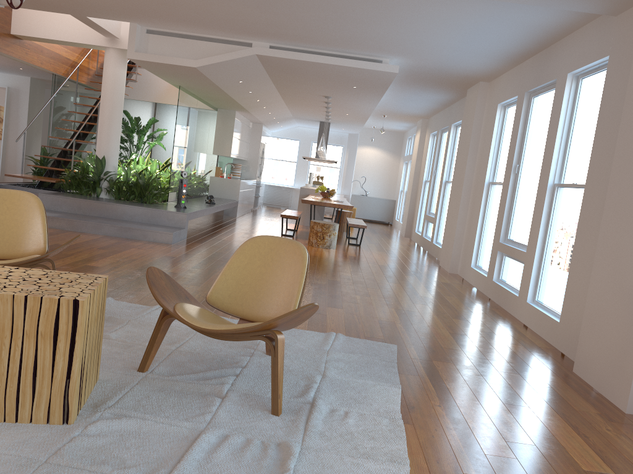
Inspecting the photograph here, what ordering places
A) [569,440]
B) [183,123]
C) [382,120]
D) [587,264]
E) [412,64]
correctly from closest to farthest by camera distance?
[569,440] < [587,264] < [412,64] < [183,123] < [382,120]

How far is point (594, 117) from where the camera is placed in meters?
4.56

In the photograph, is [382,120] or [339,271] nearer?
[339,271]

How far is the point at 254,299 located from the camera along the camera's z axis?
10.0 feet

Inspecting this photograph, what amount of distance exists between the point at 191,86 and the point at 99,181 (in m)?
2.10

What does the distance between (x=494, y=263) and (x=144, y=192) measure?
5082 mm

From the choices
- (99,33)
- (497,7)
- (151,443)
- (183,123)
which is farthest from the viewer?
(183,123)

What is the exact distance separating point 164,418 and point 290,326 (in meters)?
0.74

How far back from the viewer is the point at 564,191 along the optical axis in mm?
4864

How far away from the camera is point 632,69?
3605 mm

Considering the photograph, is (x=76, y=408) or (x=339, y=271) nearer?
(x=76, y=408)

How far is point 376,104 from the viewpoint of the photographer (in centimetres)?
982

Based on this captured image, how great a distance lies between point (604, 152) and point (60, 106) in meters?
9.14

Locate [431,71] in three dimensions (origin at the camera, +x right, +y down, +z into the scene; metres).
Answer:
(1.54, -2.22, 7.34)

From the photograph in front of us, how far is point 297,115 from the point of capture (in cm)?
1349

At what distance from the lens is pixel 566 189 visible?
4829 millimetres

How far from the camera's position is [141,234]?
7058mm

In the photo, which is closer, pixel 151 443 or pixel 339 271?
pixel 151 443

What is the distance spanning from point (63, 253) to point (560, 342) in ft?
15.5

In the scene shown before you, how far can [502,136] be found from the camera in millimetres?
6996

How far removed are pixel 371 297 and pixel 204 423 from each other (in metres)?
3.29

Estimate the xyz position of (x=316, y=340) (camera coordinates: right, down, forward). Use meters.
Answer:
(0.00, 0.71, 3.76)

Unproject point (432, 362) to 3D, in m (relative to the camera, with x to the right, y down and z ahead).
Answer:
(0.77, 0.83, 3.63)
